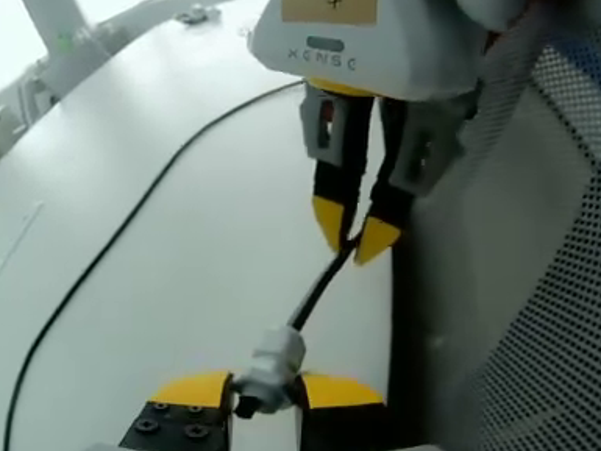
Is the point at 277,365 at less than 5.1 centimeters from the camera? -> no
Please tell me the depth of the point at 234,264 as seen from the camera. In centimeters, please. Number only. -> 29.9
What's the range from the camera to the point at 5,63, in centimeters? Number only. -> 213.9
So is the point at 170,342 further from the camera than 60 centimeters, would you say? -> no
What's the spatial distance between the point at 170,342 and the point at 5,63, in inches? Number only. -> 157.2
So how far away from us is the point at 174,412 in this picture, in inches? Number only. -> 2.9
